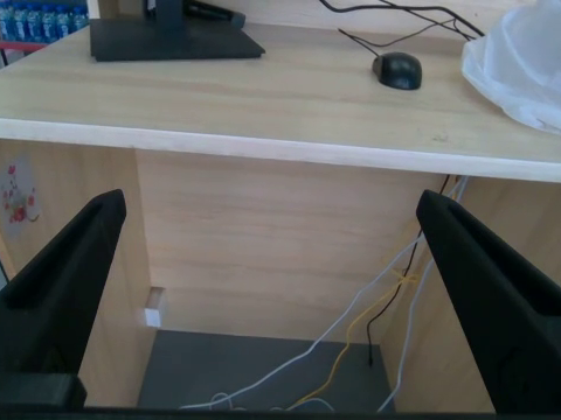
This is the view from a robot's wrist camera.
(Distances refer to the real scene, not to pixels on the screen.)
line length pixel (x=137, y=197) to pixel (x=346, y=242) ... 543 mm
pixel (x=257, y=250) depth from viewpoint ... 1048 mm
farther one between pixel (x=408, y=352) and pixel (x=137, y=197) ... Pixel (x=408, y=352)
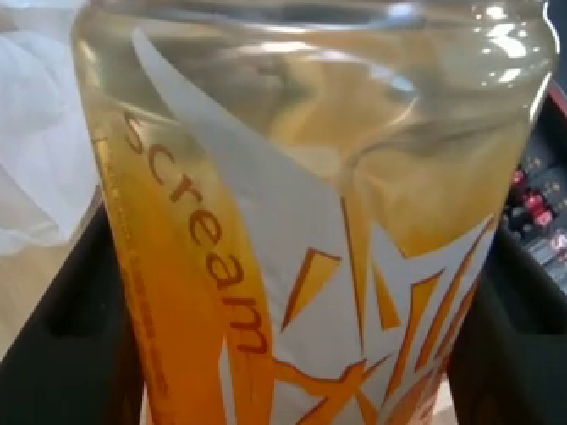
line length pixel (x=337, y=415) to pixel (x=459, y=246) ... 30 mm
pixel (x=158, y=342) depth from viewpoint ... 78 mm
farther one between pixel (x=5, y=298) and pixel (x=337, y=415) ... Pixel (x=5, y=298)
